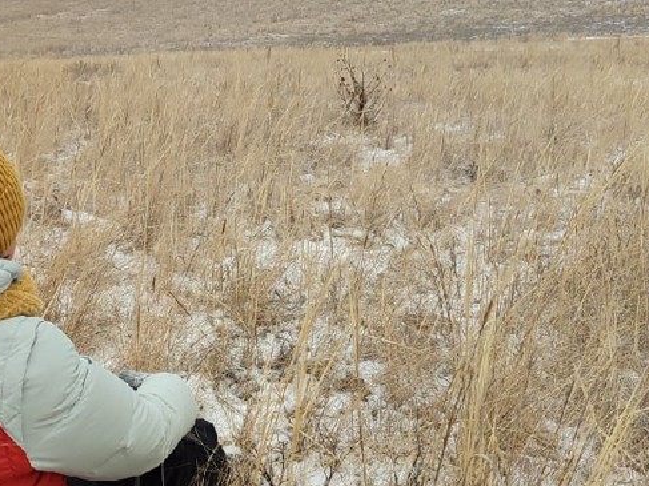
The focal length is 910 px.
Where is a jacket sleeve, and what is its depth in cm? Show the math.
Position in the image: (97, 413)
Edge pixels: (23, 389), (181, 440)
Size in the image = sqrt((181 - 23)^2 + (440 - 389)^2) = 166 px
Actual size ≈ 24.1 cm
Distance = focal length * actual size / size in the image = 910 * 24.1 / 166 = 132.1 cm
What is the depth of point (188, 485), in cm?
152.7
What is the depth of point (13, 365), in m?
1.269
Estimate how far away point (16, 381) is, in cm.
126.5
